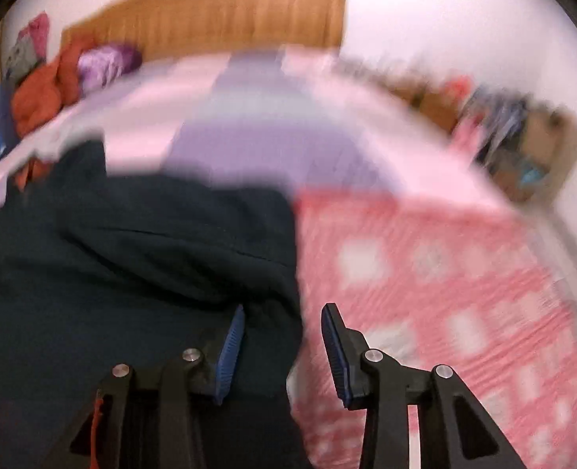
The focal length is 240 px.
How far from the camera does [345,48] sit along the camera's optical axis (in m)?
1.191

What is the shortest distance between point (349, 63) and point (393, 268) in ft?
4.688

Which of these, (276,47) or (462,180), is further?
(276,47)

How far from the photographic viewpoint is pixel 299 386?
0.117m

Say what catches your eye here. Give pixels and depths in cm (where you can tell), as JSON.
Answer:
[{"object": "wooden headboard", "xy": [213, 16]}, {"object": "red-and-white checked mat", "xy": [431, 280], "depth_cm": 18.1}, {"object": "coat", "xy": [135, 257]}]

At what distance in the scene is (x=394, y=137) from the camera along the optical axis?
0.432m

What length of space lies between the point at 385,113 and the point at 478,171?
291 millimetres

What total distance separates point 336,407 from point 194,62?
1.591 meters

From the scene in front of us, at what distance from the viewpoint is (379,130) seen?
44.6cm

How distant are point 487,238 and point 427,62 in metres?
1.788

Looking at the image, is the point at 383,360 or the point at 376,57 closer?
the point at 383,360

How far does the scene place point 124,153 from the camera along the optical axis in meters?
0.302

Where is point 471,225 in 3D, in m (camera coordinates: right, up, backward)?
(0.242, 0.015, -0.254)

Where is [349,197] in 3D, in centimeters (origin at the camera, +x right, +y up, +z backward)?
(6.5, 4.0, -25.1)

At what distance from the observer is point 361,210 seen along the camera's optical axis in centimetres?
23.7

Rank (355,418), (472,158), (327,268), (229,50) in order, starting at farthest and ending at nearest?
(472,158) > (229,50) > (327,268) > (355,418)

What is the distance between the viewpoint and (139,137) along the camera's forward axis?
1.130ft

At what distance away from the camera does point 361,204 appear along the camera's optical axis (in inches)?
9.63
